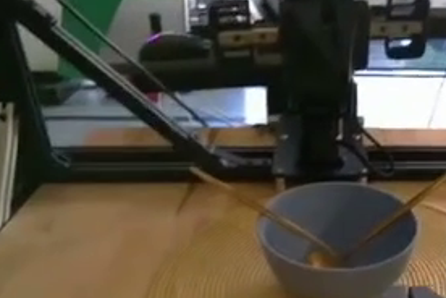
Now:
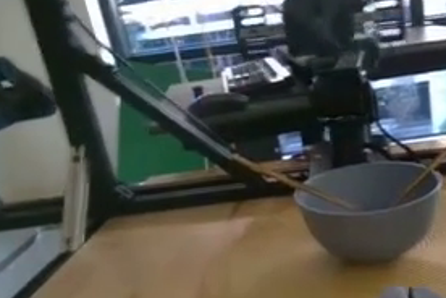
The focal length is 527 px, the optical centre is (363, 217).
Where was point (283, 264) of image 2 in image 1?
[236, 291]
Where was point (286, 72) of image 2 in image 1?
[259, 14]
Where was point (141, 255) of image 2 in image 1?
[76, 249]
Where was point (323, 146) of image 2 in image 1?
[291, 130]
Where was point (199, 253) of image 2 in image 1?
[143, 257]
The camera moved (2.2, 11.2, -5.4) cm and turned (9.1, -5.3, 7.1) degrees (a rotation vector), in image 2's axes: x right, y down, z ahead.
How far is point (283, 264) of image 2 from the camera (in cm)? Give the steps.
Match in image 1: (236, 291)
Lens distortion: small
Without the rotation = (236, 291) rotated by (-9.1, 5.3, -7.1) degrees = (298, 390)
Disparity in y = 390 - 264 = 126 px
Pixels from centre = 390 - 217 = 173 px
Depth = (focal length * move down - pixels from centre * move ahead) / disparity = (527 * 11.2 - 173 * (-5.4)) / 126 = (5902.4 - (-934.2)) / 126 = 6836.6 / 126 = 54.3 cm
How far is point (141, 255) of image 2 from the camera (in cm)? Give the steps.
Match in image 1: (76, 249)
Lens distortion: small
Without the rotation = (76, 249) rotated by (-9.1, 5.3, -7.1) degrees = (141, 363)
Disparity in y = 363 - 255 = 108 px
Pixels from centre = 363 - 217 = 146 px
Depth = (focal length * move down - pixels from centre * move ahead) / disparity = (527 * 11.2 - 146 * (-5.4)) / 108 = (5902.4 - (-788.4)) / 108 = 6690.8 / 108 = 62.0 cm
